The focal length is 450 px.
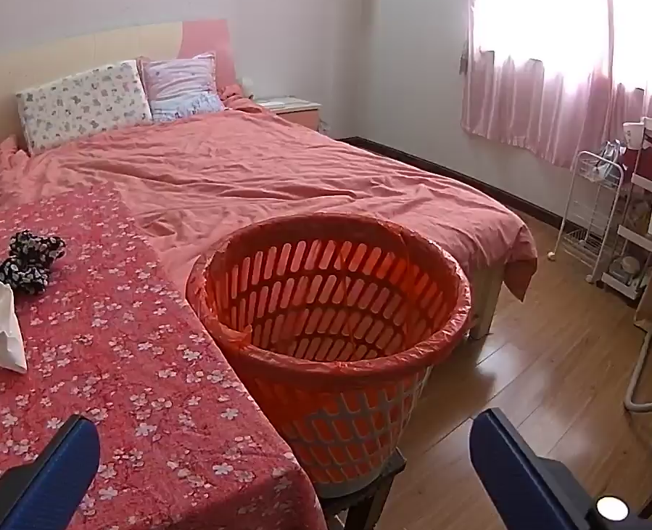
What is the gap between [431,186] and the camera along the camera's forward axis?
1.349 metres

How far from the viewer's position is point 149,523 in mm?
191

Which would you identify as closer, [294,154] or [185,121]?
[294,154]

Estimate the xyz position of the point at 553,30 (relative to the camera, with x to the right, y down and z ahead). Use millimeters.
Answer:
(1219, -1242, 1910)

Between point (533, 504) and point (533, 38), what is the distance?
8.476 ft

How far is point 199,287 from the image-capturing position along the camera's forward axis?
0.400 meters

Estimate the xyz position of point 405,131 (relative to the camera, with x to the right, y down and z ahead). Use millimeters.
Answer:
(569, -935, 3028)

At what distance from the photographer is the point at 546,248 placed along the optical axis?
6.845ft

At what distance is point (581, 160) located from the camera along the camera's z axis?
185.7 centimetres

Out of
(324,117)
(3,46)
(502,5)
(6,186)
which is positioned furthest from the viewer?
(324,117)

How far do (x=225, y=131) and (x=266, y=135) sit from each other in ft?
0.675

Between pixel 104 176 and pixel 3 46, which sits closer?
pixel 104 176

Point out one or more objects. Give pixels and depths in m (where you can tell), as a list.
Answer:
- dark stool (360, 514)
- orange slotted basket (331, 325): 0.602 m
- pink cover (273, 180): 1.389 m

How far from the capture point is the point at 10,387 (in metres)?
0.260

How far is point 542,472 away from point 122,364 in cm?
29.2

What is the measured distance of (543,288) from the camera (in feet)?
5.822

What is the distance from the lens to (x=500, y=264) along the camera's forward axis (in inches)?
52.56

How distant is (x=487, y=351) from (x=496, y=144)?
5.146 feet
